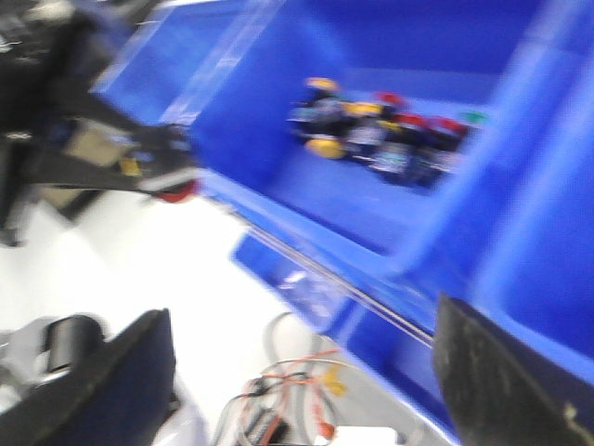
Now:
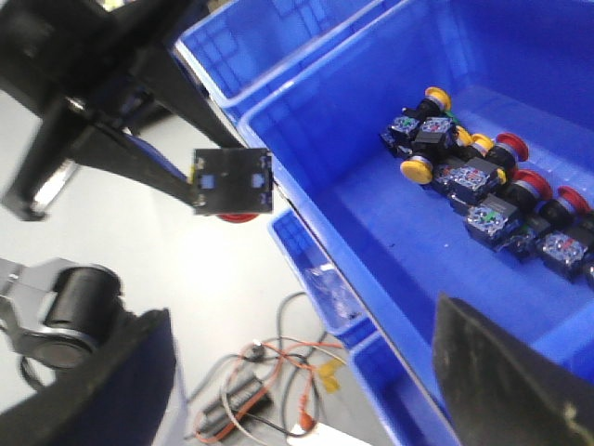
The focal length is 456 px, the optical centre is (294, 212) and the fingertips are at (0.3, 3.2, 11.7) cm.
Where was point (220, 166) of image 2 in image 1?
[151, 142]
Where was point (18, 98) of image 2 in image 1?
out of view
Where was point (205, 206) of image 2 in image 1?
[146, 174]
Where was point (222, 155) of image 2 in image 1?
[149, 134]
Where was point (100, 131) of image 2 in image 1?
[48, 153]
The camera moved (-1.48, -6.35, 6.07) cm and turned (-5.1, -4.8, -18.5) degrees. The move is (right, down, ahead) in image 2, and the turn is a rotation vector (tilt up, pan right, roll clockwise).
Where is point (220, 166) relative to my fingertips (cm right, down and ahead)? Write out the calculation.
In image 1: (151, 142)
Lens distortion: small
Without the rotation = (151, 142) rotated by (5.1, 4.8, 18.5) degrees = (225, 66)
Disparity in y = 66 − 166 = -100 px
Pixels from centre = 66 − 212 = -146 px
Depth = (focal length × move down − pixels from centre × move ahead) / disparity = (456 × (-6.35) − (-146) × 6.07) / (-100) = (-2895.6 − (-886.22)) / (-100) = -2009.38 / (-100) = 20.1 cm
Right of the camera = (x − centre x) × depth / focal length = (220 − 294) × 20.1 / 456 = -3.3 cm
Down from the camera = (y − centre y) × depth / focal length = (166 − 212) × 20.1 / 456 = -2.0 cm
Offset = (right, down, depth) − fingertips = (-3.3, -2.0, 20.1) − (0.3, 3.2, 11.7) = (-3.6, -5.2, 8.4) cm
Between the fingers? no
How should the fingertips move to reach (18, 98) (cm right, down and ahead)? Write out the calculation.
In image 1: out of view, so can't triangulate
Depth ≈ 22.8 cm
Right of the camera = (x − centre x) × depth / focal length = (18 − 294) × 22.8 / 456 = -13.8 cm
Down from the camera = (y − centre y) × depth / focal length = (98 − 212) × 22.8 / 456 = -5.7 cm
Offset = (right, down, depth) − fingertips = (-13.8, -5.7, 22.8) − (0.3, 3.2, 11.7) = (-14.1, -8.9, 11.1) cm
Between the fingers? no
